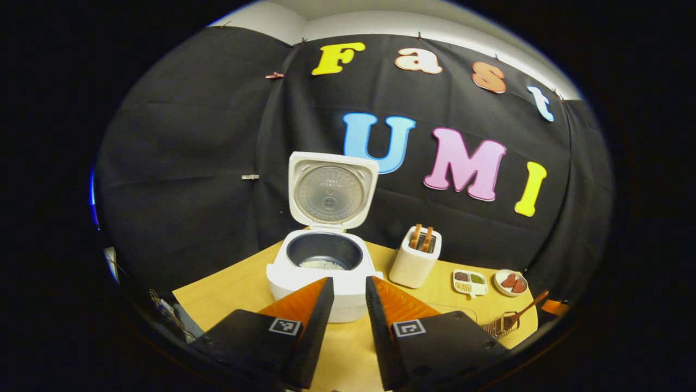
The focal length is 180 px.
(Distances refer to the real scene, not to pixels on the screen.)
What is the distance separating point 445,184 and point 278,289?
0.717 meters

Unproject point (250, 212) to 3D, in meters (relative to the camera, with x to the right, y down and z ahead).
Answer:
(-0.591, 0.085, 0.918)

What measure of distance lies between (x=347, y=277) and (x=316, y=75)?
1055 millimetres

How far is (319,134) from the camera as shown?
80.3cm

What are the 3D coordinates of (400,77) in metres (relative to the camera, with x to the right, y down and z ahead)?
(0.236, -0.650, 0.596)

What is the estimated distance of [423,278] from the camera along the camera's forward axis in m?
0.459

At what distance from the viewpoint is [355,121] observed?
0.729 meters

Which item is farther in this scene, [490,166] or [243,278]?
[490,166]

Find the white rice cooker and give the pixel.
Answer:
[321,275]

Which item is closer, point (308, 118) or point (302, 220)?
point (302, 220)

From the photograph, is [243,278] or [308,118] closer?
[243,278]

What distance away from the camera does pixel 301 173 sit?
0.454 meters

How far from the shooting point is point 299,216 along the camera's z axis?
1.676ft

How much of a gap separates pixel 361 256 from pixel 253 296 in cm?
33.3

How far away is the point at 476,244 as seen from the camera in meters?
0.637

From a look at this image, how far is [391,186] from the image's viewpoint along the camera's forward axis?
2.457 feet

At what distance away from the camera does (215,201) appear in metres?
0.699

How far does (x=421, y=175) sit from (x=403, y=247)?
0.384 m
